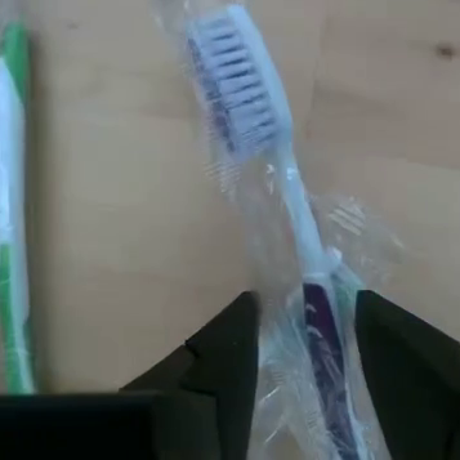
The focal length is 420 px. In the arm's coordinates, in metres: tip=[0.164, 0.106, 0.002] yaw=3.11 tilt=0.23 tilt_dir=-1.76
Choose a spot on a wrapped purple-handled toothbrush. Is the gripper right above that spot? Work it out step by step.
Wrapped purple-handled toothbrush: at (294, 241)
Going straight down, the gripper lands at: (304, 303)
Offset right in the picture ≈ -0.002 m
Offset up in the picture ≈ 0.016 m
Picture right, in the arm's axes = (cos(yaw), sin(yaw)) = (cos(3.11), sin(3.11)) = (-1.000, 0.032)
Picture up, in the arm's axes = (-sin(yaw), cos(yaw)) = (-0.032, -1.000)
Move = offset right * picture right + offset up * picture up = -0.002 * (-1.000, 0.032) + 0.016 * (-0.032, -1.000) = (0.001, -0.016) m
Target = tip + move = (0.164, 0.106) + (0.001, -0.016) = (0.165, 0.090) m
Length of the move = sqrt(0.001^2 + (-0.016)^2) = 0.016 m
Lined up (within 0.02 m)? 0.016 < 0.02, so yes
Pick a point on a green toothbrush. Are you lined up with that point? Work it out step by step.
Green toothbrush: at (9, 217)
Going straight down, the gripper lands at: (304, 303)
Offset right in the picture ≈ -0.080 m
Offset up in the picture ≈ 0.023 m
Picture right, in the arm's axes = (cos(yaw), sin(yaw)) = (cos(3.11), sin(3.11)) = (-1.000, 0.032)
Picture up, in the arm's axes = (-sin(yaw), cos(yaw)) = (-0.032, -1.000)
Move = offset right * picture right + offset up * picture up = -0.080 * (-1.000, 0.032) + 0.023 * (-0.032, -1.000) = (0.079, -0.026) m
Target = tip + move = (0.164, 0.106) + (0.079, -0.026) = (0.243, 0.080) m
Length of the move = sqrt(0.079^2 + (-0.026)^2) = 0.083 m
Lined up (within 0.02 m)? 0.083 >= 0.02, so no
